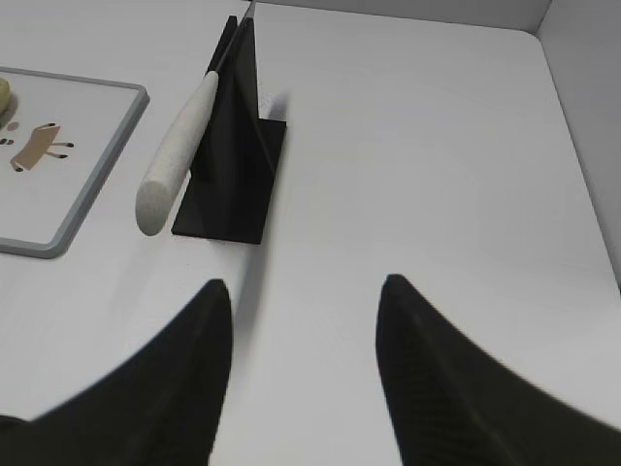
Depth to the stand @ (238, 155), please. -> 16 inches
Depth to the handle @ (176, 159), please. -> 11 inches
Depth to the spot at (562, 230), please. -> 17 inches
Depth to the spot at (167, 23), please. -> 24 inches
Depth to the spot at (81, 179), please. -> 18 inches
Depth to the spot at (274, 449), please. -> 13 inches
